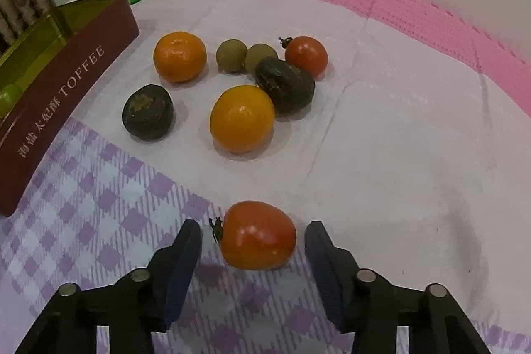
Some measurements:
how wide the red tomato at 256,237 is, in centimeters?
3.4 centimeters

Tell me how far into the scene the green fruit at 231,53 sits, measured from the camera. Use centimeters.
17.8 centimeters

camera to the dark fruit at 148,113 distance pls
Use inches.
5.9 inches

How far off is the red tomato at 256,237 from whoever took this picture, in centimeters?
10.4 centimeters

